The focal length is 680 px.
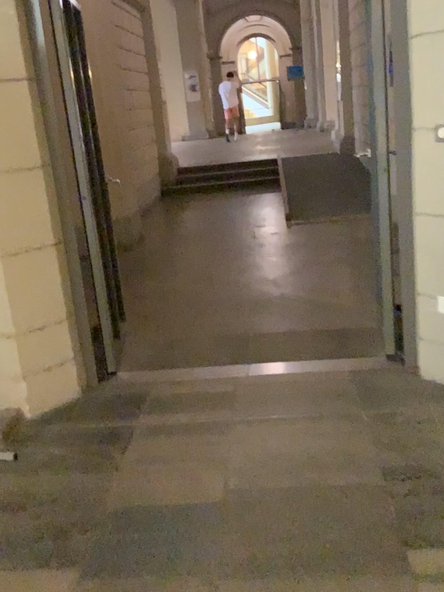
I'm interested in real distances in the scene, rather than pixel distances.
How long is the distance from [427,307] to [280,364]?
92cm

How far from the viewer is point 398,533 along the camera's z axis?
7.53 ft

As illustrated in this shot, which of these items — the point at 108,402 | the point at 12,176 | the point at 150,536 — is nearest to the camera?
the point at 150,536

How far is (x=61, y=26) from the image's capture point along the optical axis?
351 cm

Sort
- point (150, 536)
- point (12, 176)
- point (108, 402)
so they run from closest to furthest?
point (150, 536), point (12, 176), point (108, 402)

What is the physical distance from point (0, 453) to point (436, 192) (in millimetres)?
2275

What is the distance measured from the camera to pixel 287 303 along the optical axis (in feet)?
15.6

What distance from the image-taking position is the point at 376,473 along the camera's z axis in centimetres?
265

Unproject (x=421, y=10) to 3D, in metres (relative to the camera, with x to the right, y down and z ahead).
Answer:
(0.88, -1.26, 2.95)

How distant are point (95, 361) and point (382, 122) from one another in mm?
2000

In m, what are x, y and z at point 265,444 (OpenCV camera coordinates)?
(0.18, 0.64, 2.95)

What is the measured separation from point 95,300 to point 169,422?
2.86ft

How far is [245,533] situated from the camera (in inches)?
93.0

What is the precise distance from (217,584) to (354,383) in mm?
1569

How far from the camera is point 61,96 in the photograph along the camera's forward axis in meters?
3.42

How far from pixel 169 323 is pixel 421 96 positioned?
2297 millimetres

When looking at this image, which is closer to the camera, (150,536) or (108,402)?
(150,536)

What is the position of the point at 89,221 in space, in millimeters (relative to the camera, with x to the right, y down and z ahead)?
(-720, -407, 3657)

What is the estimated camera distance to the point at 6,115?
3.15m

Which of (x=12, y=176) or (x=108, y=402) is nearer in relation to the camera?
(x=12, y=176)

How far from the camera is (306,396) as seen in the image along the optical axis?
3379mm

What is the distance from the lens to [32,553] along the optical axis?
2357 millimetres
